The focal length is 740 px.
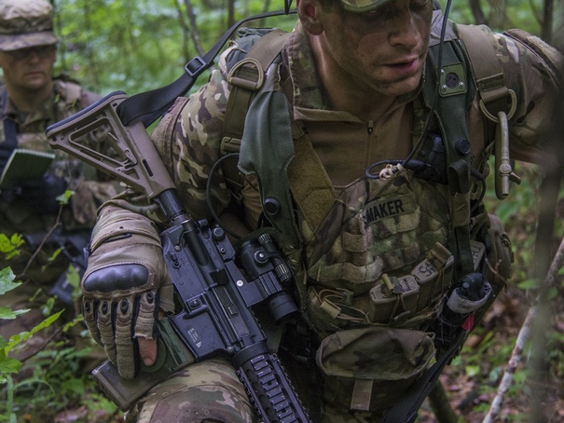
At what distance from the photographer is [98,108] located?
2.92 m

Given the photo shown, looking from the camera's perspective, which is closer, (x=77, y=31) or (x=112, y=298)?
(x=112, y=298)

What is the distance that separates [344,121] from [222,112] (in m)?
0.46

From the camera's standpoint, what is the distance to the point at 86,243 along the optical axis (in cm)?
484

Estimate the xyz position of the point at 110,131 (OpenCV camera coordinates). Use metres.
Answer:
(-0.68, -0.32, 2.95)

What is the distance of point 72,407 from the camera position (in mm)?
4163

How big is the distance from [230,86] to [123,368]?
3.54 ft

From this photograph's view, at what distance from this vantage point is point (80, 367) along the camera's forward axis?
4658 millimetres

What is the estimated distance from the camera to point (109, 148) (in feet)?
16.1

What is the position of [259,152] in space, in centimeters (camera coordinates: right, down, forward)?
(-8, -21, 262)

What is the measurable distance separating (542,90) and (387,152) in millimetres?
601

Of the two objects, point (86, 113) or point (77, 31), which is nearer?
point (86, 113)

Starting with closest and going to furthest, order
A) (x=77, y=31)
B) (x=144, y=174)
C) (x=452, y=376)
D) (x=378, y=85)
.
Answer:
(x=378, y=85) < (x=144, y=174) < (x=452, y=376) < (x=77, y=31)

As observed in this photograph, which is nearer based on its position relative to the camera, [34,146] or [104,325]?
[104,325]

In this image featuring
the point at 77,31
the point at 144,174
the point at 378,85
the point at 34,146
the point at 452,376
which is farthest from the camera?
the point at 77,31

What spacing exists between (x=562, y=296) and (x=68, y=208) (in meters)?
3.21

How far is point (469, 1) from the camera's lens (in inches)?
178

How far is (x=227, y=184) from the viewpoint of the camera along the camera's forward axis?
2.94 m

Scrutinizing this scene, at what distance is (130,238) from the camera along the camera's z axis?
2.76 meters

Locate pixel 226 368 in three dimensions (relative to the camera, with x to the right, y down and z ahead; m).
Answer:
(-0.20, 0.56, 2.67)

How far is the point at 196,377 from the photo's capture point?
102 inches

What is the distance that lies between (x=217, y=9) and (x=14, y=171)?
15.3 feet

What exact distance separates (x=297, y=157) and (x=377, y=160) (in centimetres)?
31
